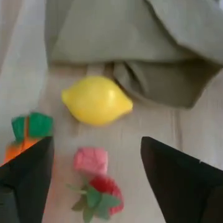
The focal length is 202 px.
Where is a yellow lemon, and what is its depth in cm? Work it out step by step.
Pixel: (96, 100)
Edges: (73, 115), (119, 87)
Size in the image = √((119 − 73)² + (115 − 87)²) = 54 px
Real size ≈ 4.6 cm
Depth = focal length × real size / size in the image = 202 × 4.6 / 54 = 17.2 cm
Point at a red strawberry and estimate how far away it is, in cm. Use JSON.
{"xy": [100, 189], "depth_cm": 15.0}
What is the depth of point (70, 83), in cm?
20.7
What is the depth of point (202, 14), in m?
0.199
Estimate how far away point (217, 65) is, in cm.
17.0
